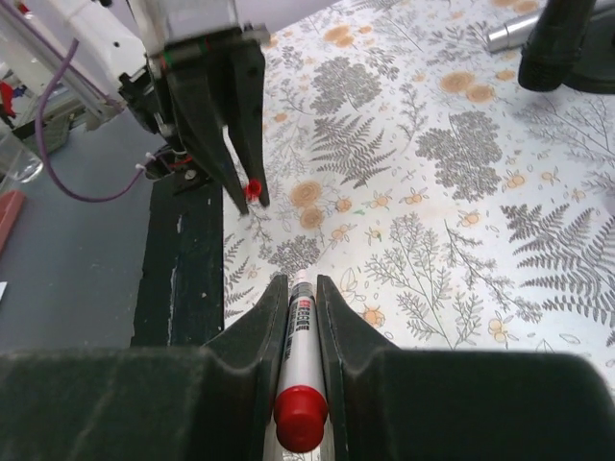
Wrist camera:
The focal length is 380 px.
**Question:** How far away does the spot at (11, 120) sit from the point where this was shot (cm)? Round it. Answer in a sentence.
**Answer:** Relative to the camera, the spot at (11, 120) sits at a depth of 95 cm.

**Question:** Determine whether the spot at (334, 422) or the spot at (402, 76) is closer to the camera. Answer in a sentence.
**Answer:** From the camera's viewpoint, the closer of the spot at (334, 422) and the spot at (402, 76) is the spot at (334, 422).

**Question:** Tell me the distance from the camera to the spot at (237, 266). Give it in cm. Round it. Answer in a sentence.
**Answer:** By my estimate, the spot at (237, 266) is 43 cm from the camera.

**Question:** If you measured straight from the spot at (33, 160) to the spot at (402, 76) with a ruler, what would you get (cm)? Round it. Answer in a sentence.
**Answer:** The 3D distance between the spot at (33, 160) and the spot at (402, 76) comes to 79 cm.

